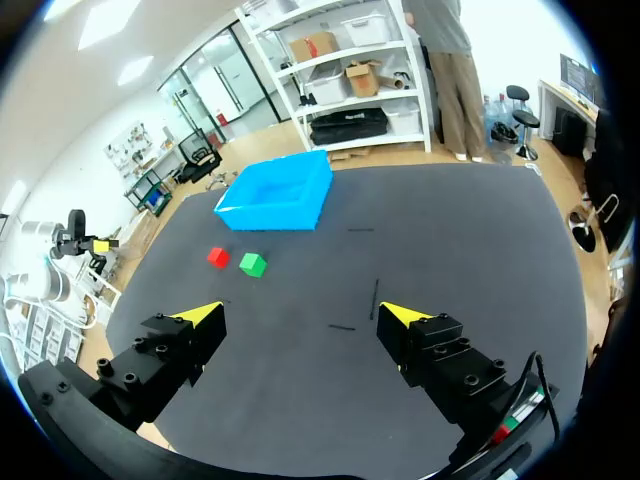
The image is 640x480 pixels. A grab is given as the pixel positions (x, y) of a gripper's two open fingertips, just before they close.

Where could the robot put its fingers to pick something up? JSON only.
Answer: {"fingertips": [[212, 269], [229, 249]]}

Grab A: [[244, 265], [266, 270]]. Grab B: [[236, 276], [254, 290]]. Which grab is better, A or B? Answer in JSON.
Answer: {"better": "A", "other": "misses"}

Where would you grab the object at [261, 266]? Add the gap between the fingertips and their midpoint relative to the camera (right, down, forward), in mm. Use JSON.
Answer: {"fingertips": [[244, 284], [266, 251]], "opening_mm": 74, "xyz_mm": [-96, 62, 371]}

